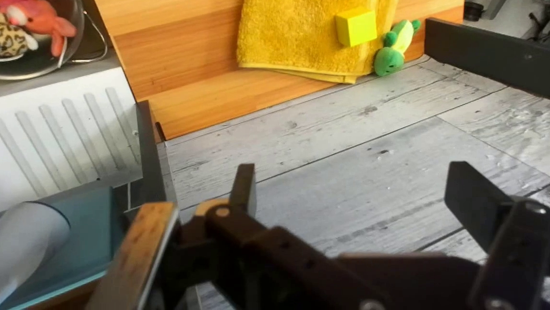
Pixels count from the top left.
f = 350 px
Swinging the camera right or left: which one points it more at the plush toy?
right
If you stood in front of the camera facing into its lens, which hand would be on the side of the plush toy: right or left?
left
